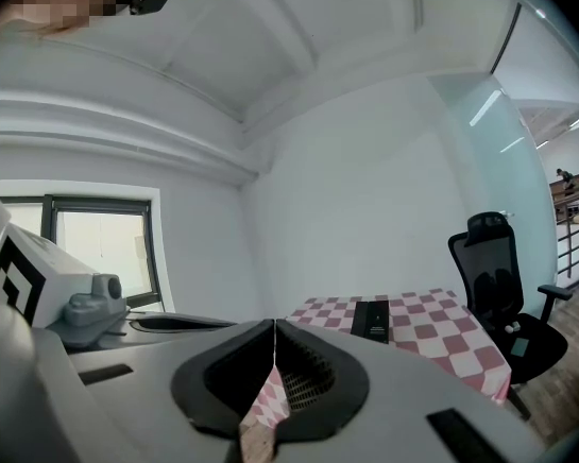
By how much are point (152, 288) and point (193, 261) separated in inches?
18.34

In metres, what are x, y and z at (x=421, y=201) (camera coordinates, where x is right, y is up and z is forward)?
(1.083, 0.256, 1.127)

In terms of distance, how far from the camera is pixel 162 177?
3.689ft

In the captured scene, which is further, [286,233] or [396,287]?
[286,233]

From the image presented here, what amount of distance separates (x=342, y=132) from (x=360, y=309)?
1.546 metres

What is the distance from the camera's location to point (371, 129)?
1.284 metres

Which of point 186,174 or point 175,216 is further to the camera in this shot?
point 186,174

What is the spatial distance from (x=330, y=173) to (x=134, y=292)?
6.830 feet

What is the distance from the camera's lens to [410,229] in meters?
1.167

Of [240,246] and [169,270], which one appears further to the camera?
[240,246]

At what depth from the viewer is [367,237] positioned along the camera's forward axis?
1332mm

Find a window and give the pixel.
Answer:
(103, 244)

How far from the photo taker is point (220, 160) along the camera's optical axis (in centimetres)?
140.3

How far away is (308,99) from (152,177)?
1843 mm

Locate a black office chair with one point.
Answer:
(503, 274)

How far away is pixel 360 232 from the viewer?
1.356 meters

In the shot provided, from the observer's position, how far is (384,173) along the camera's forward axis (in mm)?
1260

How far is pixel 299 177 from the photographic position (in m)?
1.621

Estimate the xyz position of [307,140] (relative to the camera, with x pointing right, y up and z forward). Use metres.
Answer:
(0.199, 0.953, 1.574)
